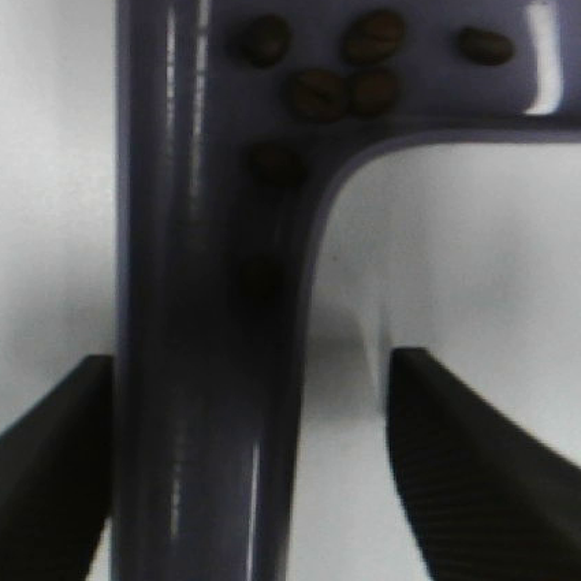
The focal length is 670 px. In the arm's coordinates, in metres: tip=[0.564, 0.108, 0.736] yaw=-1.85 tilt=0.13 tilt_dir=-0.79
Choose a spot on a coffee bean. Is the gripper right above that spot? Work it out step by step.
Coffee bean: pixel (376, 34)
Going straight down, the gripper lands at: (246, 376)
Error right in the image ≈ 0.021 m
Error up in the image ≈ 0.064 m
Image right, in the arm's axes = (cos(yaw), sin(yaw)) = (cos(-1.85), sin(-1.85)) = (-0.276, -0.961)
Image up, in the arm's axes = (-sin(yaw), cos(yaw)) = (0.961, -0.276)
Move = error right * image right + error up * image up = 0.021 * (-0.276, -0.961) + 0.064 * (0.961, -0.276) = (0.056, -0.038) m
New position = tip + move = (0.564, 0.108) + (0.056, -0.038) = (0.620, 0.070) m
Distance to move = sqrt(0.056^2 + (-0.038)^2) = 0.068 m
Lined up (within 0.02 m)? 0.068 >= 0.02, so no
